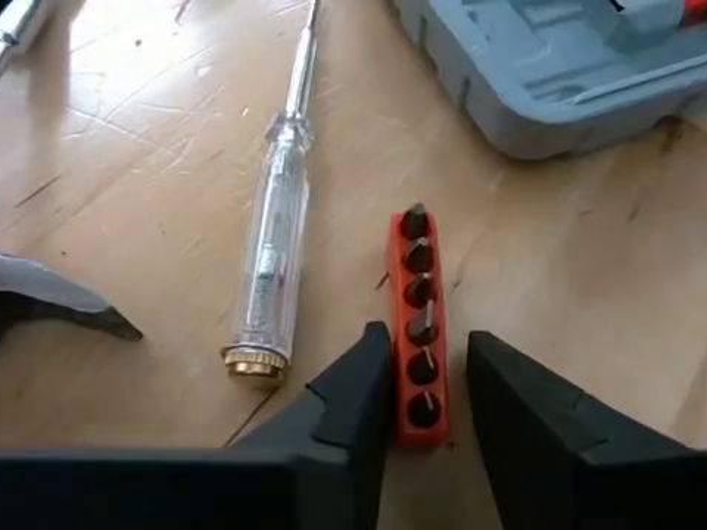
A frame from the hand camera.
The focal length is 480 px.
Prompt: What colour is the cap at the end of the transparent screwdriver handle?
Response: Gold or brass.

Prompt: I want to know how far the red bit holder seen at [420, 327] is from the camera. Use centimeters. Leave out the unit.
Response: 10

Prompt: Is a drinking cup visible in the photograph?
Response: No, there is none.

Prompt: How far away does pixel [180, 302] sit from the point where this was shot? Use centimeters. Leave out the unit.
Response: 11

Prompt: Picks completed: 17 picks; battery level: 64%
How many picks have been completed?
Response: A total of 17 picks have been completed.

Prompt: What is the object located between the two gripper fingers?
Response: It is a narrow holder containing a row of screwdriver bits.

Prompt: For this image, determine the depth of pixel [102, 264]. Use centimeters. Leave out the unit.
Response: 12

